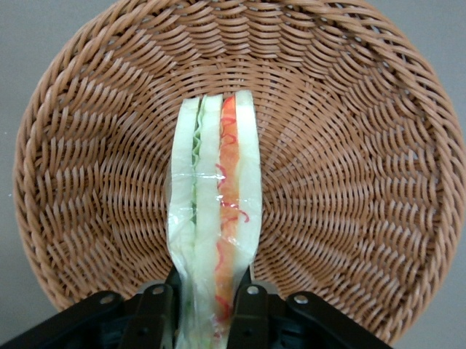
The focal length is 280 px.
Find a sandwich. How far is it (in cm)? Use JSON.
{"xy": [215, 218], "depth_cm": 13.5}
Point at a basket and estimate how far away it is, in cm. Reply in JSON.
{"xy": [349, 145], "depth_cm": 21.4}
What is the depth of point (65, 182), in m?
0.20
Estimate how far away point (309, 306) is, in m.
0.10
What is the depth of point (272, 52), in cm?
19.5
